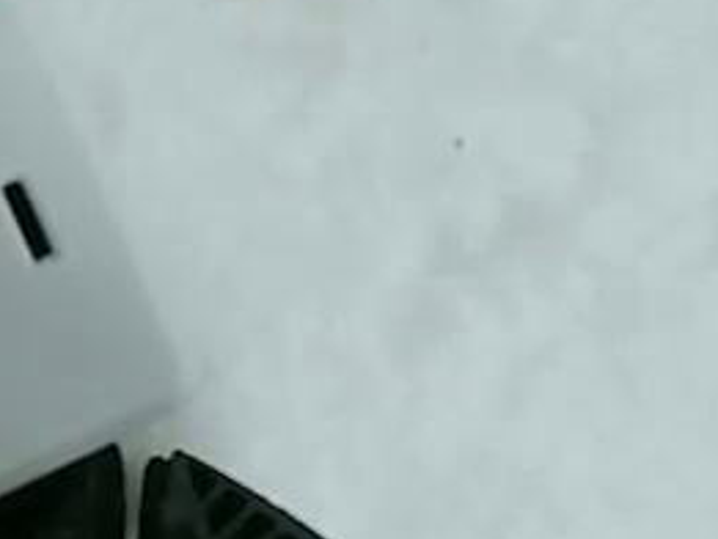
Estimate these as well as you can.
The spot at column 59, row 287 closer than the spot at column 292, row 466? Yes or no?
Yes
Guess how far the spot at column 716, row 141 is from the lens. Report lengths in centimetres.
It's about 14.6 centimetres away.
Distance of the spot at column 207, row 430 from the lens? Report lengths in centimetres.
Depth: 12.6 centimetres.
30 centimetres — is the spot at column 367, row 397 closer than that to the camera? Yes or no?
Yes
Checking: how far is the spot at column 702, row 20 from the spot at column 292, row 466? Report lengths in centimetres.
Estimated: 6.8 centimetres.
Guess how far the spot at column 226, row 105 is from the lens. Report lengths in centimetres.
Around 12.8 centimetres.
